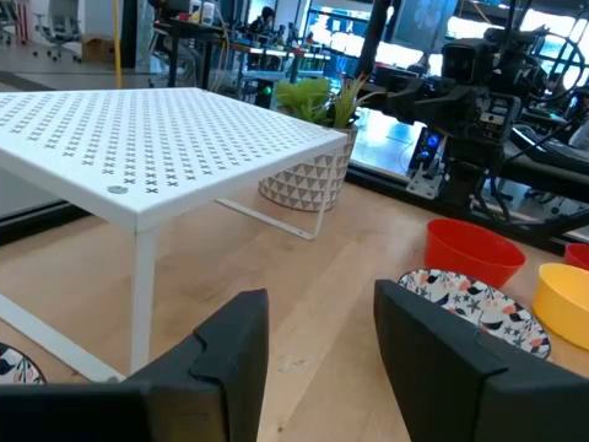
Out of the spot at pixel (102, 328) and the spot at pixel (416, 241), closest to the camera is the spot at pixel (102, 328).
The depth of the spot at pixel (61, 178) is 0.20 m.
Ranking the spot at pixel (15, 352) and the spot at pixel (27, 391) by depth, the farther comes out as the spot at pixel (15, 352).
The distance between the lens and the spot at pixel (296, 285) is 0.40 m.
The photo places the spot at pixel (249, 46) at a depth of 3.50 m.
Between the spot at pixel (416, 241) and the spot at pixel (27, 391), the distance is 0.57 m.
